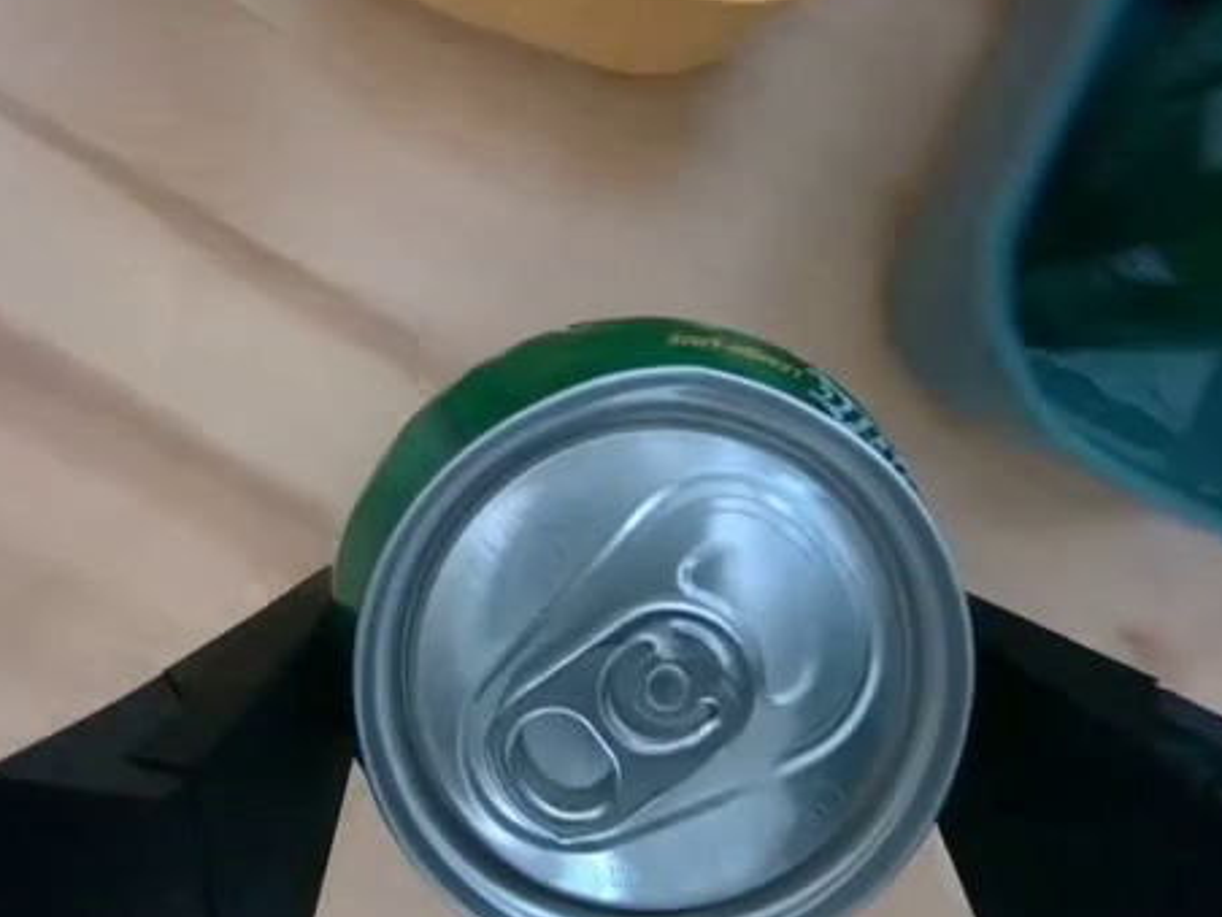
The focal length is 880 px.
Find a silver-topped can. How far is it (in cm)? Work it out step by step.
Pixel: (647, 580)
Edges: (358, 624), (966, 624)
Apparent size = 966 − 358 = 608 px
Real size ≈ 5.9 cm
Depth = focal length × real size / apparent size = 880 × 5.9 / 608 = 8.5 cm
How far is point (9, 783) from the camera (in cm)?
4.4
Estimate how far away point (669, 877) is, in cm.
8.9
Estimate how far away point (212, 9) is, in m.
0.205
